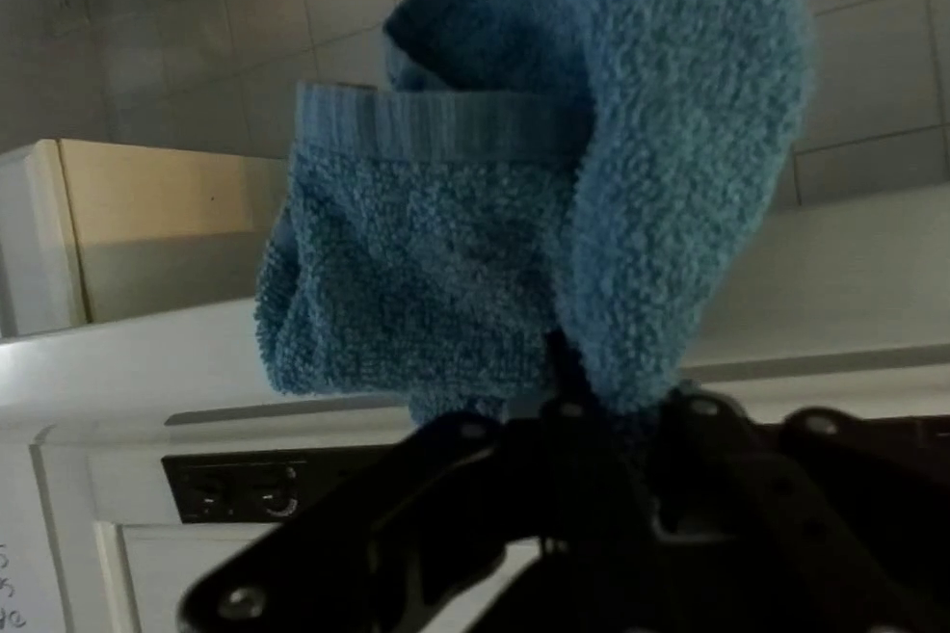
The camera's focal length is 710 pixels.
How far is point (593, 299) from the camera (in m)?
0.125
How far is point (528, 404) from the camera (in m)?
0.162
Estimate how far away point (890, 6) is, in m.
0.591
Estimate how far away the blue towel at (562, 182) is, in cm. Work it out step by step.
Real size ≈ 10.0 cm
Opposite edges: (288, 182), (777, 182)
Apparent size = 777 - 288 = 489 px
Depth = focal length * real size / apparent size = 710 * 10.0 / 489 = 14.5 cm
